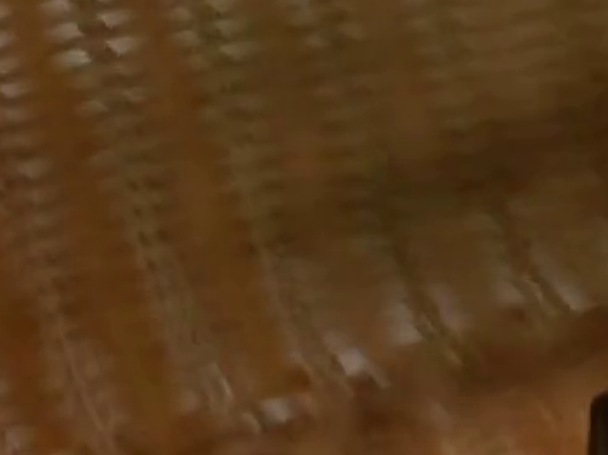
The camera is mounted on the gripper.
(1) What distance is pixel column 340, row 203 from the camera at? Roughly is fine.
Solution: 24 centimeters
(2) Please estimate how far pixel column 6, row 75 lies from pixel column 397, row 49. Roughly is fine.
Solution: 9 centimeters
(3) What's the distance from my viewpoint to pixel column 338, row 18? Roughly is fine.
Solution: 24 centimeters
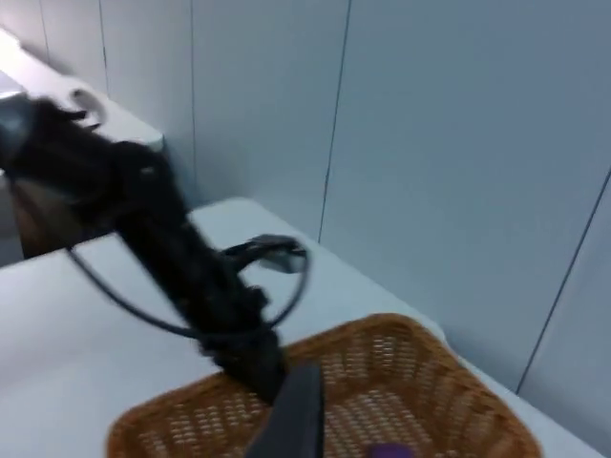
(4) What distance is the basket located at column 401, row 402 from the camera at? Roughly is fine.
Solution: 68 centimeters
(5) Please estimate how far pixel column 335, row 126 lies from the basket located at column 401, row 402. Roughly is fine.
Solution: 45 centimeters
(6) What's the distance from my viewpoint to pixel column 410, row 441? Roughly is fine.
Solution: 64 centimeters
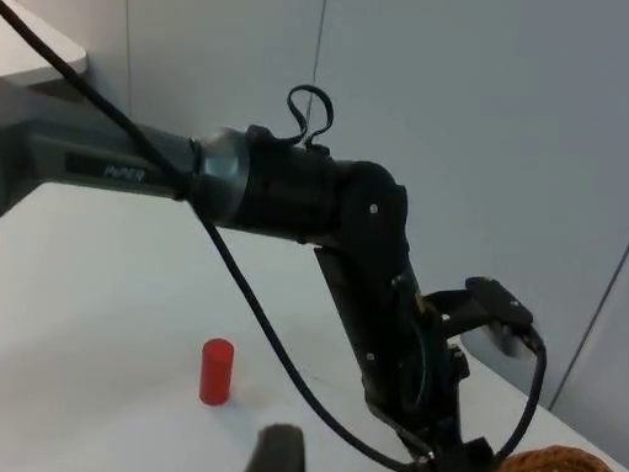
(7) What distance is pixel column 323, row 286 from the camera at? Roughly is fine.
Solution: 88 centimeters
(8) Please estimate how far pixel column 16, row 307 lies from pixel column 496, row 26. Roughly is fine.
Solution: 55 centimeters
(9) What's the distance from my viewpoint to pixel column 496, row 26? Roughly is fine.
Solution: 71 centimeters
